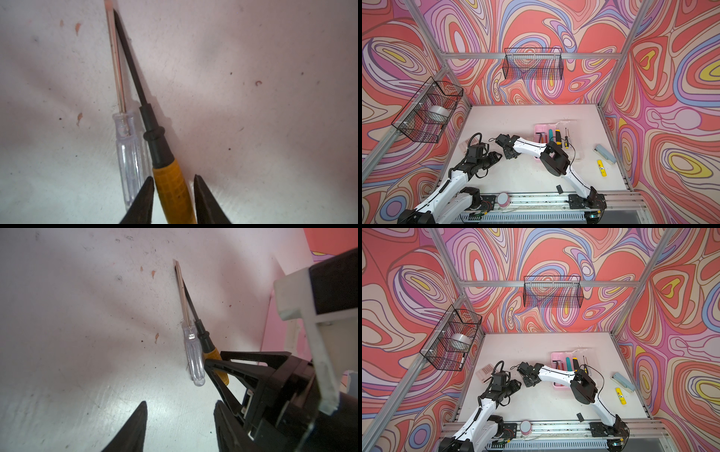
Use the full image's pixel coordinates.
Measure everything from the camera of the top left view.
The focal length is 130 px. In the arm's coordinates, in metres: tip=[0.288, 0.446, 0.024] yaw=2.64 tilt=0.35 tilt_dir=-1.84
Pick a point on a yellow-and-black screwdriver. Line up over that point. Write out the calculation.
Yellow-and-black screwdriver: pixel (170, 190)
Going straight down, the gripper lands at: (170, 183)
Offset right in the image ≈ 0.001 m
Offset up in the image ≈ 0.003 m
Image right, in the arm's axes = (cos(yaw), sin(yaw)) = (cos(2.64), sin(2.64)) = (-0.877, 0.481)
Image up, in the arm's axes = (-sin(yaw), cos(yaw)) = (-0.481, -0.877)
Move = offset right × image right + offset up × image up = 0.001 × (-0.877, 0.481) + 0.003 × (-0.481, -0.877) = (-0.002, -0.002) m
New position = tip + move = (0.288, 0.446) + (-0.002, -0.002) = (0.286, 0.444) m
Length of the move = √((-0.002)² + (-0.002)²) = 0.003 m
Already lined up (within 0.02 m)? 0.003 < 0.02, so yes
